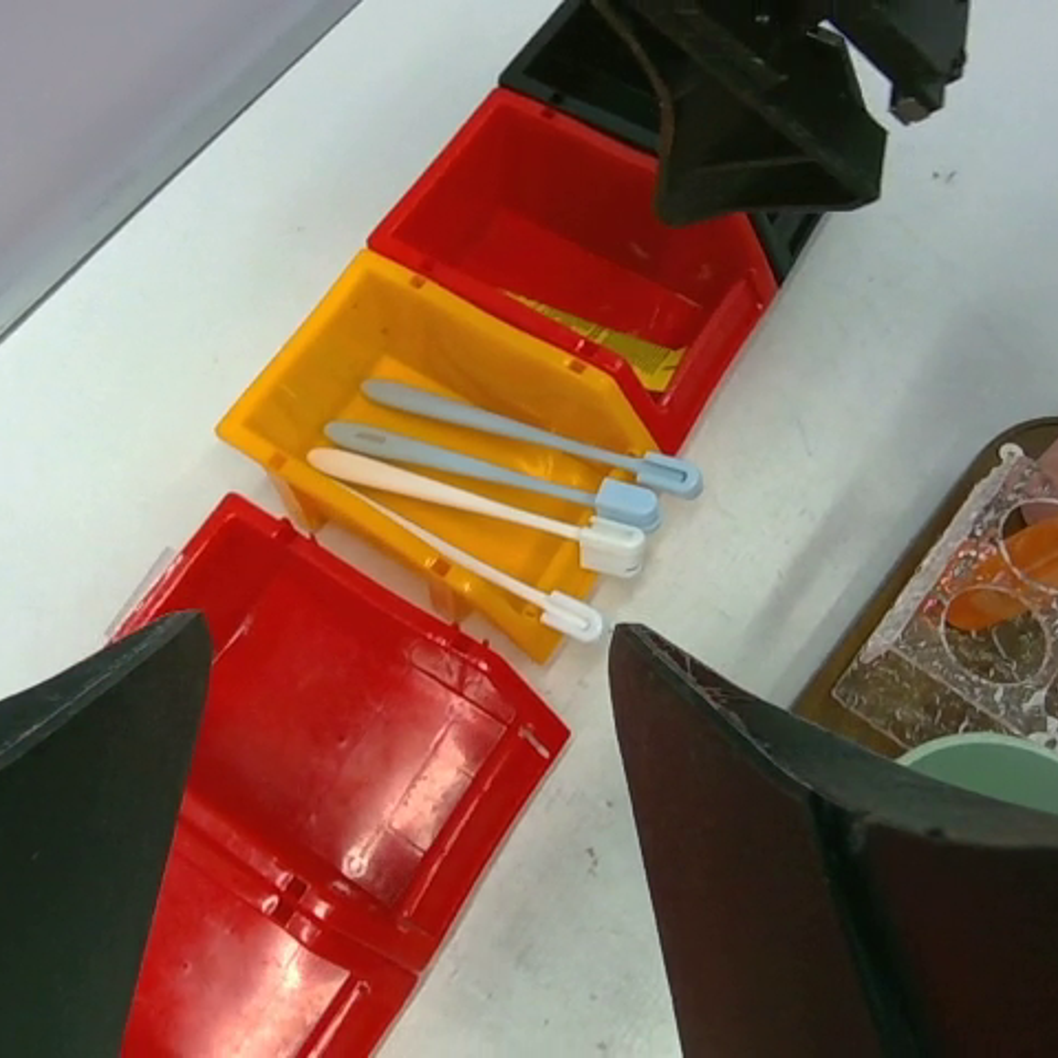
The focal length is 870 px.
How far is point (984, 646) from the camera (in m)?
0.315
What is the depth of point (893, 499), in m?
0.447
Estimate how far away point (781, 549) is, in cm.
44.1
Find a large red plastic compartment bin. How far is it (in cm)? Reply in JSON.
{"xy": [534, 208], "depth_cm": 50.4}
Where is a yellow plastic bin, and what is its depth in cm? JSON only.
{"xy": [386, 325], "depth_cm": 45.8}
